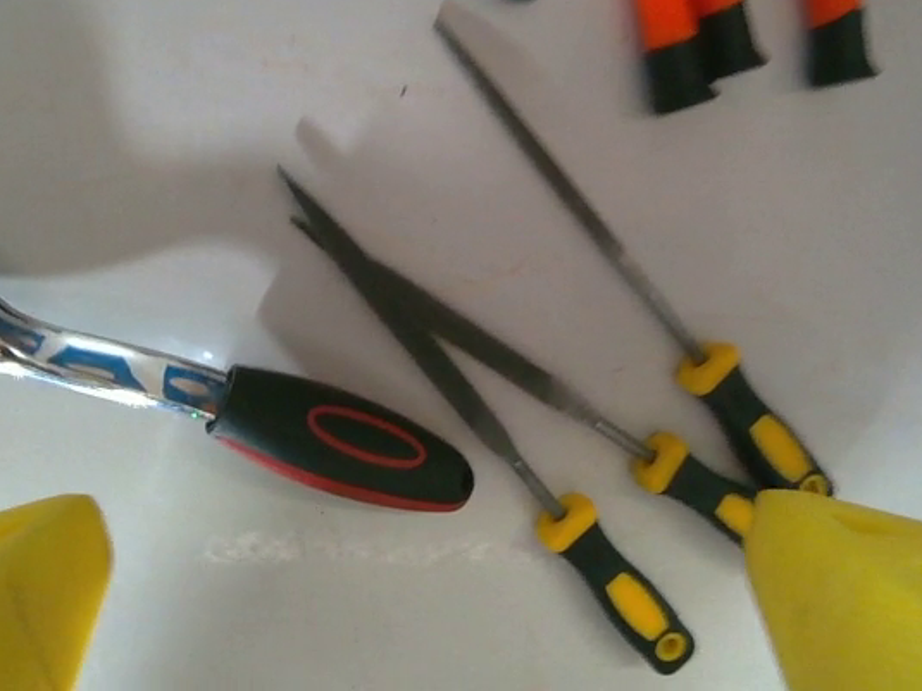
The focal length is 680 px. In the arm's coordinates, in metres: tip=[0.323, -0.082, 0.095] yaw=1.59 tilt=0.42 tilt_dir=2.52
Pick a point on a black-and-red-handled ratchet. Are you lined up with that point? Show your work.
Black-and-red-handled ratchet: pixel (347, 441)
Spot straight below the gripper: (352, 400)
Offset right in the picture ≈ -0.002 m
Offset up in the picture ≈ -0.008 m
Picture right, in the arm's axes = (cos(yaw), sin(yaw)) = (cos(1.59), sin(1.59)) = (-0.019, 1.000)
Picture up, in the arm's axes = (-sin(yaw), cos(yaw)) = (-1.000, -0.019)
Move = offset right * picture right + offset up * picture up = -0.002 * (-0.019, 1.000) + (-0.008) * (-1.000, -0.019) = (0.008, -0.002) m
Goal = tip + move = (0.323, -0.082) + (0.008, -0.002) = (0.331, -0.084) m
Length of the move = sqrt(0.008^2 + (-0.002)^2) = 0.008 m
Lined up (within 0.02 m)? 0.008 < 0.02, so yes
